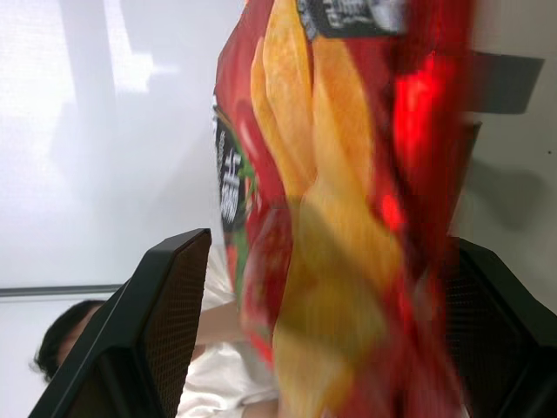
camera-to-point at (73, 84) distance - 81.1 cm
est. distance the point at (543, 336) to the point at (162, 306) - 7.2 cm
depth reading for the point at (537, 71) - 13.5 cm
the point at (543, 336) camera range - 6.1 cm
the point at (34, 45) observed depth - 75.4 cm
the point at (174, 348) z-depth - 7.4 cm
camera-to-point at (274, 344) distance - 7.8 cm
